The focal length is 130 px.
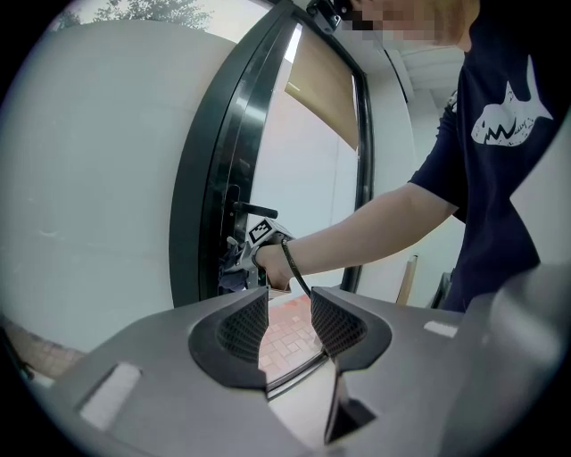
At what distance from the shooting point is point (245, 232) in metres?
0.380

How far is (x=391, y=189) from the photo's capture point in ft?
2.447

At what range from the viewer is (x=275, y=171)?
0.425 metres

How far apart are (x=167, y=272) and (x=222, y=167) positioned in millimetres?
274

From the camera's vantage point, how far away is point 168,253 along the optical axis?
234mm

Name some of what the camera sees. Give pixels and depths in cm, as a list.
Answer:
- handle [257, 211]: 32.0 cm

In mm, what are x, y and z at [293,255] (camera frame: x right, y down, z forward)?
(12, 53, 238)

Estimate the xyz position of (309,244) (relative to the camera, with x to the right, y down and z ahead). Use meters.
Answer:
(0.038, 0.031, 0.232)

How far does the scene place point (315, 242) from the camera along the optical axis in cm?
22.8

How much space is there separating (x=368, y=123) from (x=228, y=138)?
1061mm

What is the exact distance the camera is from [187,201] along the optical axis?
24.0 centimetres

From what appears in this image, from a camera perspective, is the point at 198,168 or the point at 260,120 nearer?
the point at 198,168

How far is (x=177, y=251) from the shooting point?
0.791ft

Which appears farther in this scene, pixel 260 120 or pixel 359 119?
pixel 359 119

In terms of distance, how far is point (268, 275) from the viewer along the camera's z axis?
25.1 centimetres

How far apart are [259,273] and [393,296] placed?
932mm

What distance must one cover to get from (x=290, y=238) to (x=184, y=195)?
0.805 feet

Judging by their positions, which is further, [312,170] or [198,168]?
[312,170]
